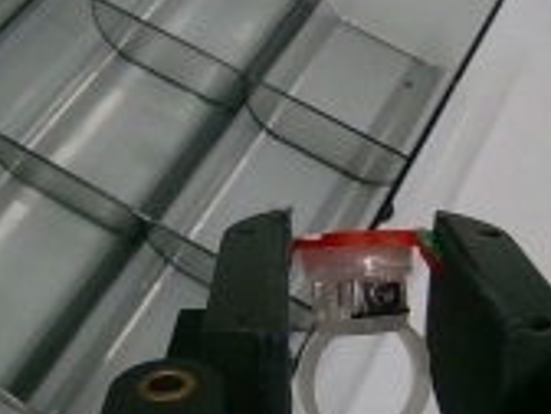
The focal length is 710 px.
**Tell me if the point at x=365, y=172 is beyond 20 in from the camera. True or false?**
false

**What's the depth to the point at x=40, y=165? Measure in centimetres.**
21.2 cm

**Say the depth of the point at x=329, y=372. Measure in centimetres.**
21.4 cm

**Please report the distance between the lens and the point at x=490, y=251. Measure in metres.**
0.091 m

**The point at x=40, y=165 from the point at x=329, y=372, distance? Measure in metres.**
0.106 m

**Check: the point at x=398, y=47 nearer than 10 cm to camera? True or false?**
false

